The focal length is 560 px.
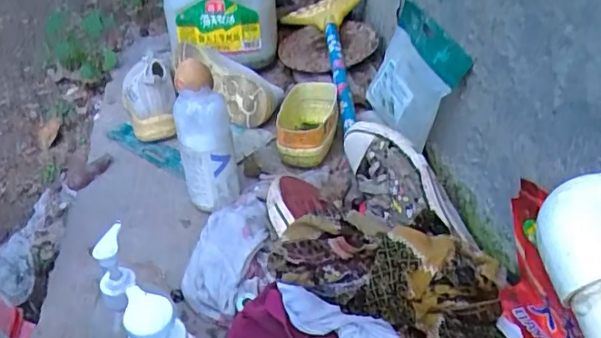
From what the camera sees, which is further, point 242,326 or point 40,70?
point 40,70

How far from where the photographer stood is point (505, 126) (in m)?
0.627

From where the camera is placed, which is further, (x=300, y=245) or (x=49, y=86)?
(x=49, y=86)

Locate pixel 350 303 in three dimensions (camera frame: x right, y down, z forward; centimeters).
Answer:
(3.8, 10.2, 42.7)

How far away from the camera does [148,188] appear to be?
802mm

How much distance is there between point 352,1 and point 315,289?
0.808 m

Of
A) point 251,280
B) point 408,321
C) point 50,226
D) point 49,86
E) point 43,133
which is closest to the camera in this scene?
point 408,321

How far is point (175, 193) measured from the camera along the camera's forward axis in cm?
77.1

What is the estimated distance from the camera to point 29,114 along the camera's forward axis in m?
1.110

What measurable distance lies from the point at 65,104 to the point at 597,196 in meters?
1.092

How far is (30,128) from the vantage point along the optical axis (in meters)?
1.065

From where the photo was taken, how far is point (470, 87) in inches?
27.65

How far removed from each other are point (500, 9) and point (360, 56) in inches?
17.91

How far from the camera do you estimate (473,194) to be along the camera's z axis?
722 mm

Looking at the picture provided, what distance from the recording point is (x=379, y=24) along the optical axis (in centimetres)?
105.7

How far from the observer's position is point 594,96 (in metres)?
0.447

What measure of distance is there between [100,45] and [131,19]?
0.205 meters

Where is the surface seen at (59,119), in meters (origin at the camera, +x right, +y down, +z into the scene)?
(-0.464, -0.095, 1.082)

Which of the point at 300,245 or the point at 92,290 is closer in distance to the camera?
the point at 300,245

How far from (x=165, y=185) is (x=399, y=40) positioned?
1.331ft

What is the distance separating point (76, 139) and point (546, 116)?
79.8 cm

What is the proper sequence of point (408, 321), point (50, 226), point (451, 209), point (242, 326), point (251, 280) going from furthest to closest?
point (50, 226) > point (451, 209) > point (251, 280) > point (242, 326) > point (408, 321)

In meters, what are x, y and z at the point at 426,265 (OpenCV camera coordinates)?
(0.092, 0.071, 0.410)
